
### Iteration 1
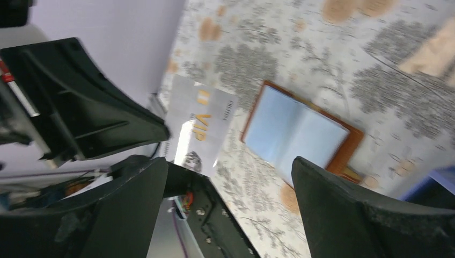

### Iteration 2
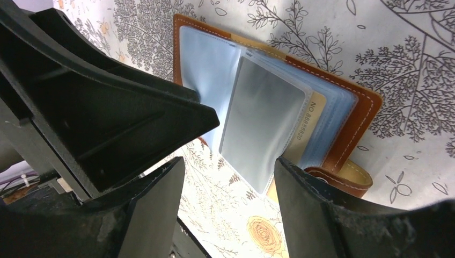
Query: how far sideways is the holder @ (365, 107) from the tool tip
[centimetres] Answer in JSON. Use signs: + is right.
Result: {"right_cm": 7.2}
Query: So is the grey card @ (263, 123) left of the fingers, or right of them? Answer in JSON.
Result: {"result": "right"}
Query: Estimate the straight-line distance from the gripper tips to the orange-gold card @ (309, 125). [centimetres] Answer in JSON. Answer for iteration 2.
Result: {"result_cm": 5.4}
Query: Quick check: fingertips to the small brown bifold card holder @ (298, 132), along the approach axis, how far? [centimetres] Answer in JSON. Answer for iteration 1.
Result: {"result_cm": 10.4}
